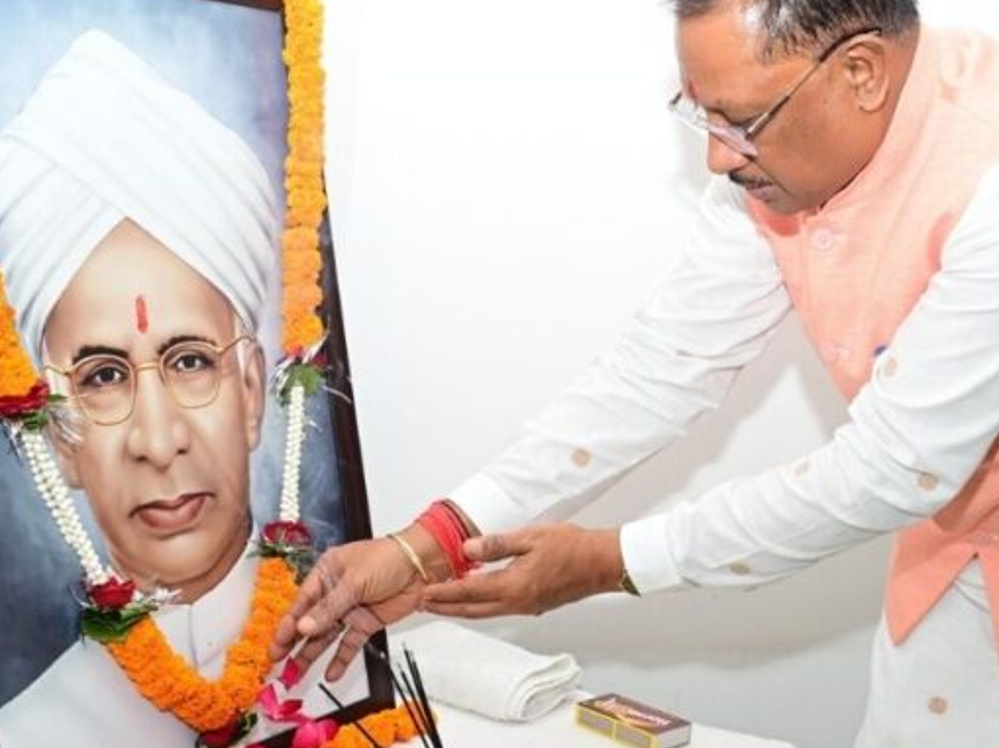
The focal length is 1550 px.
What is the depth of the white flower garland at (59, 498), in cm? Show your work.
Opposite edges: (23, 429), (101, 584)
True size ≈ 19.8 cm
Size in pixels = √((101 − 23)² + (584 − 429)²) = 174 px
Depth = focal length × true size ÷ size in pixels = 1550 × 19.8 ÷ 174 = 176.4 cm
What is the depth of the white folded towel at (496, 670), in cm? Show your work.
Opposite edges: (389, 645), (575, 697)
True size ≈ 29.1 cm
Size in pixels = √((575 − 389)² + (697 − 645)²) = 193 px
Depth = focal length × true size ÷ size in pixels = 1550 × 29.1 ÷ 193 = 233.7 cm
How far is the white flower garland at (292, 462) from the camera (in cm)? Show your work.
Opposite edges: (298, 384), (288, 522)
True size ≈ 18.8 cm
Size in pixels = √((298 − 288)² + (522 − 384)²) = 138 px
Depth = focal length × true size ÷ size in pixels = 1550 × 18.8 ÷ 138 = 211.2 cm
